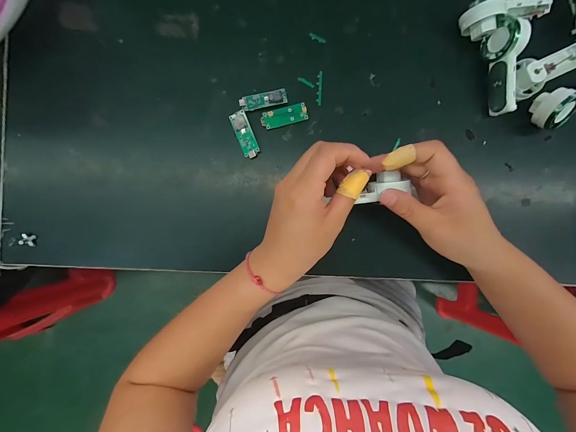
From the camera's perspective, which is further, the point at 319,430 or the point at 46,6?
the point at 46,6

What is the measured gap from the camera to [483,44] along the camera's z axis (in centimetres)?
28.4

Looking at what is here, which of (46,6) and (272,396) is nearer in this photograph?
(272,396)

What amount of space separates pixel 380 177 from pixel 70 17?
1.208 ft

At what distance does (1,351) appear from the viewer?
1106 millimetres

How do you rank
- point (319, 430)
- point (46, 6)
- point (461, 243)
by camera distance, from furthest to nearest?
point (46, 6)
point (461, 243)
point (319, 430)

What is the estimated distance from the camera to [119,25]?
11.08 inches

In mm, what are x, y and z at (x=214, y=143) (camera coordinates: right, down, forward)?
(-81, -80, 288)

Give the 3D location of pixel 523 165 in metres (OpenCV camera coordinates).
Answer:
(0.261, -0.056, 0.288)

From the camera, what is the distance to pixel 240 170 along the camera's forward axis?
11.40 inches

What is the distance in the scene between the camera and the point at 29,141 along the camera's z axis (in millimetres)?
278

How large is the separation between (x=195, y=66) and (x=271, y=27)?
0.093 m

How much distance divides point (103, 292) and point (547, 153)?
1.284 meters

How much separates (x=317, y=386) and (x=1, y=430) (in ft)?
6.225

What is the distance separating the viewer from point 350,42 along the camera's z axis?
0.289m

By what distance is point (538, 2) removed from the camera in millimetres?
267

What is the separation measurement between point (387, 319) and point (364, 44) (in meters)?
0.341

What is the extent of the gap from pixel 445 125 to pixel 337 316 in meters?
0.258

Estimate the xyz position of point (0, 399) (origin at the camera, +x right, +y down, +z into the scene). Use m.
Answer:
(-1.297, 0.827, 1.176)

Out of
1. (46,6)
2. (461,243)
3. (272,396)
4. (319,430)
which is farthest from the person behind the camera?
(46,6)

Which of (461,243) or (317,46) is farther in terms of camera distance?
(317,46)

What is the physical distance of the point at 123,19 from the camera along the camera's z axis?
282 mm

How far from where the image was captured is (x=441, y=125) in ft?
0.976
